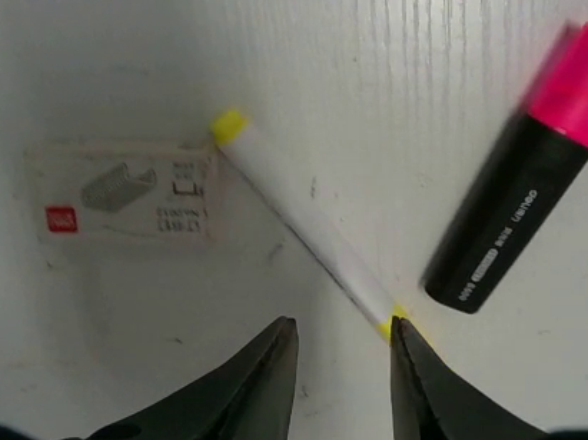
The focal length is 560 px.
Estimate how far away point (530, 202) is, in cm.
18.8
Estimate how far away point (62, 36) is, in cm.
16.1
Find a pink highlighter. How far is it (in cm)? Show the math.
Pixel: (551, 140)
Endpoints: (502, 150), (563, 193)
Size in the image = sqrt((563 - 502)^2 + (193 - 150)^2) = 75 px
Actual size: about 2.5 cm
Distance from the camera = focal length * actual size / size in the image = 560 * 2.5 / 75 = 18.7 cm
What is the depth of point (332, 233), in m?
0.20
